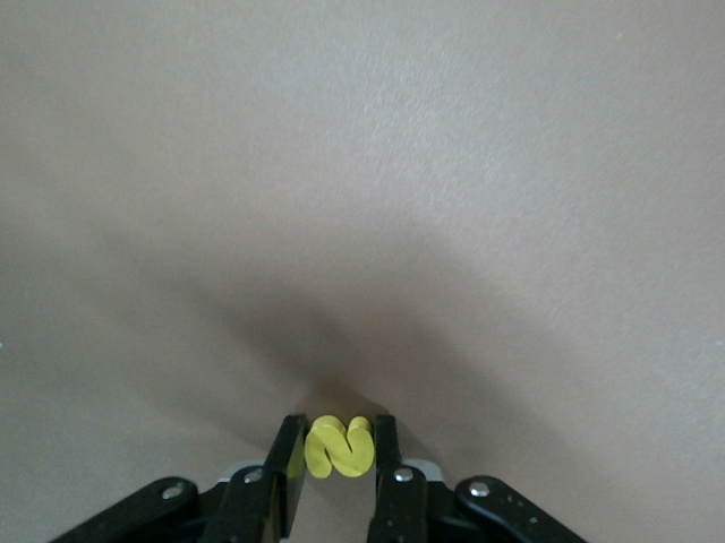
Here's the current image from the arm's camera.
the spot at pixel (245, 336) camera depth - 156 mm
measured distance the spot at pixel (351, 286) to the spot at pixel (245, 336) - 42 mm
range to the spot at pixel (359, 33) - 142 mm
